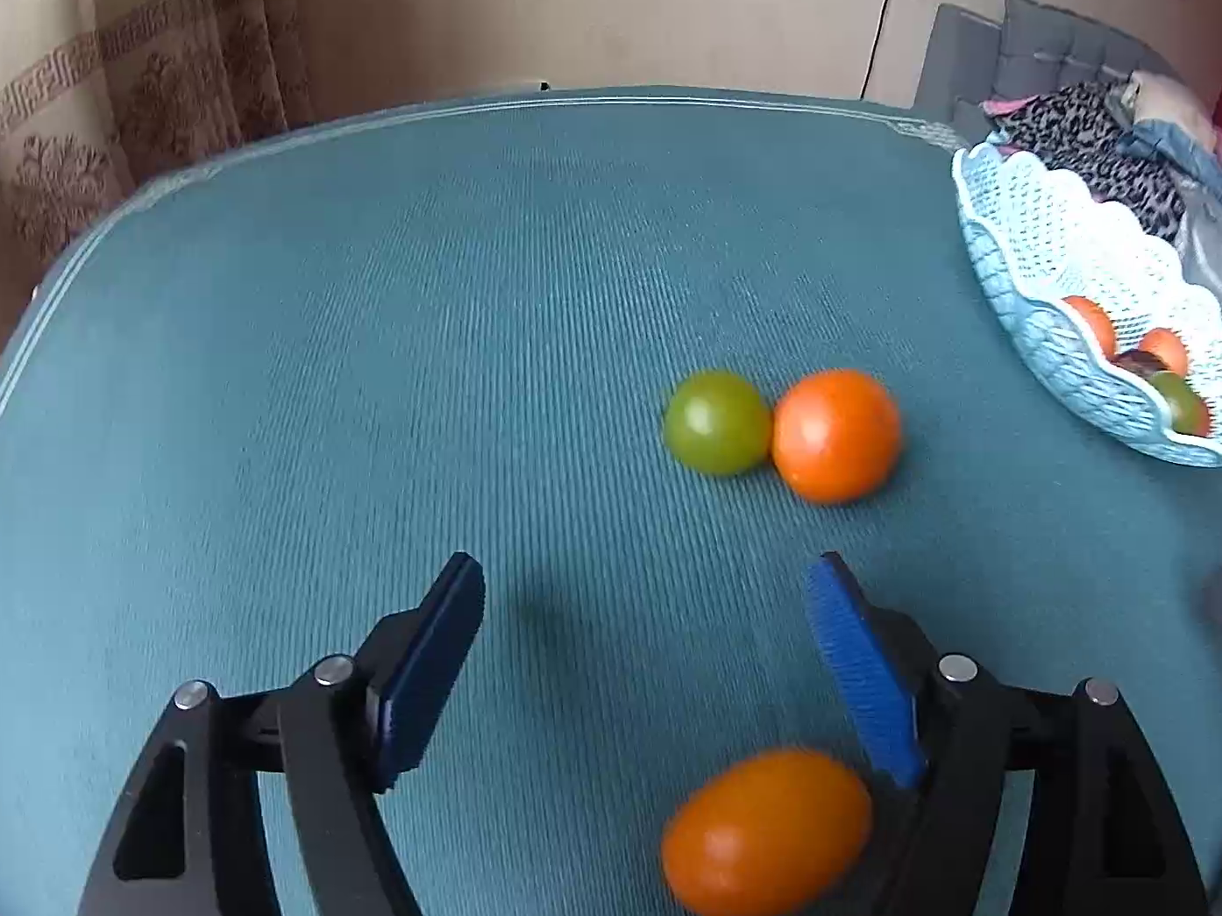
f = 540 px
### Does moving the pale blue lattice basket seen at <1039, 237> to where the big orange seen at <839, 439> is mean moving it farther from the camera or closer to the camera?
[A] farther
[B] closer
B

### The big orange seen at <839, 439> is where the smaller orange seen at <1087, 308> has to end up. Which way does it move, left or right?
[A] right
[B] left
B

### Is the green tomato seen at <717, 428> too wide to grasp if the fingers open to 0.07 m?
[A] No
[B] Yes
A

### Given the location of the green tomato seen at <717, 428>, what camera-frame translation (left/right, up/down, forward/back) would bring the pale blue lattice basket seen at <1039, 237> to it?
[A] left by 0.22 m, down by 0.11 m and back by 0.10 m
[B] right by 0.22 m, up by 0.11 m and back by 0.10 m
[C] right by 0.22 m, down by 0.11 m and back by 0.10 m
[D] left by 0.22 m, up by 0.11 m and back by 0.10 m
A

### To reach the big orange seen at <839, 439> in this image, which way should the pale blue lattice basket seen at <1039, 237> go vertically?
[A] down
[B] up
A

